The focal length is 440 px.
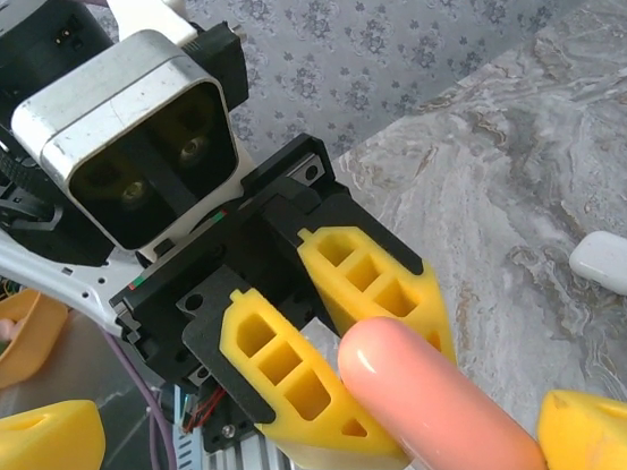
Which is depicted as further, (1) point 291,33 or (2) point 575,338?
(1) point 291,33

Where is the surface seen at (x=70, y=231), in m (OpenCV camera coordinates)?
(-0.084, -0.001, 0.154)

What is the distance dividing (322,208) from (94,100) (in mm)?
73

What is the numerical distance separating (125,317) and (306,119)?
584 millimetres

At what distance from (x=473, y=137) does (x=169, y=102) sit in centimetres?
51.2

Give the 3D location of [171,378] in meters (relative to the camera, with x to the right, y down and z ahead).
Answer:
(-0.054, 0.055, 0.166)

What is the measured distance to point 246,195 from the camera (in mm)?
162

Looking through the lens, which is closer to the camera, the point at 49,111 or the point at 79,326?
the point at 49,111

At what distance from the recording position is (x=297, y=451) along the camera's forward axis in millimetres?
117

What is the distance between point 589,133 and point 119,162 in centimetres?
49.9

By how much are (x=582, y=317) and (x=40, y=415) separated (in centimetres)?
38.2

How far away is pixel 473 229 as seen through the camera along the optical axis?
0.460 metres

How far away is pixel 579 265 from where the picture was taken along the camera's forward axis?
0.362 m

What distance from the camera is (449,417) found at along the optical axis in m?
0.096

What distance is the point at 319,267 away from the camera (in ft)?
0.442

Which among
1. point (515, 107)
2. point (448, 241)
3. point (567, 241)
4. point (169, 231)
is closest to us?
point (169, 231)

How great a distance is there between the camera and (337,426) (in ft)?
0.369

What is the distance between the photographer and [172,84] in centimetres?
9.5

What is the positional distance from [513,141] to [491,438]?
1.577 feet

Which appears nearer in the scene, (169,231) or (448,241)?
(169,231)

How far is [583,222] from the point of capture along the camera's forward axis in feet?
1.318

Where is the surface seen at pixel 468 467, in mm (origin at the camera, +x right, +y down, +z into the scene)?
(33, 49, 92)

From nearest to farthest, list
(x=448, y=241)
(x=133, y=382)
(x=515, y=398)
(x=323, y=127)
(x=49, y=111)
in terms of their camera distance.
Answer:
1. (x=49, y=111)
2. (x=515, y=398)
3. (x=448, y=241)
4. (x=133, y=382)
5. (x=323, y=127)
